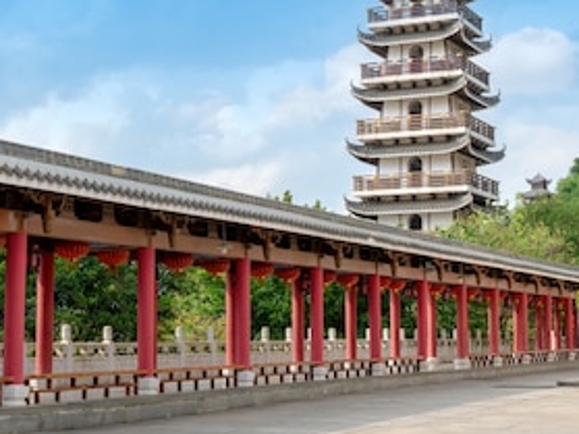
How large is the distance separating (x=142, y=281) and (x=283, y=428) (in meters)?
5.30

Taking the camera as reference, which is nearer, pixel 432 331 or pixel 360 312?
pixel 432 331

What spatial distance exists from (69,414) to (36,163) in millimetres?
4016

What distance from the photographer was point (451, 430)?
1940cm

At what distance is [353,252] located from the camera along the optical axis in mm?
34542

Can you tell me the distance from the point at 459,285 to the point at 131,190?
22.4 metres

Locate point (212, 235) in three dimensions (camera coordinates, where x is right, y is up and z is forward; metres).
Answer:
(-1.51, -0.37, 26.76)

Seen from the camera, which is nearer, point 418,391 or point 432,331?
point 418,391

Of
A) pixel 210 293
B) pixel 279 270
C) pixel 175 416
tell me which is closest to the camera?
pixel 175 416

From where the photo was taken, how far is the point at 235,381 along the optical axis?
27.5 m

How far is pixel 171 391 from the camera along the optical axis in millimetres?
25968

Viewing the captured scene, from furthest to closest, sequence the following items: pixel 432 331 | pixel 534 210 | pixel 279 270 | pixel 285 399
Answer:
pixel 534 210
pixel 432 331
pixel 279 270
pixel 285 399

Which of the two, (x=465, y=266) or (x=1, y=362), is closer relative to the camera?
(x=1, y=362)

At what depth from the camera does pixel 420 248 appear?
35.1 meters

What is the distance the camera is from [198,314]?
49604 mm

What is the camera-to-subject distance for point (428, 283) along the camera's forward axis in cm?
3991

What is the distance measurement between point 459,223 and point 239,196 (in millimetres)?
44537

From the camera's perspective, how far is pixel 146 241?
2384 cm

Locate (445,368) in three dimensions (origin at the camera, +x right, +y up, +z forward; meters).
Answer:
(4.39, -4.28, 39.18)

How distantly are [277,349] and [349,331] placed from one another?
4.00 metres

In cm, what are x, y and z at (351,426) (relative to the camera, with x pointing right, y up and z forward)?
(89, -304, 2005)

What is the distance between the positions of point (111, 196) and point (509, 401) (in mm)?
10692

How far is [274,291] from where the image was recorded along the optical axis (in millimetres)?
51426
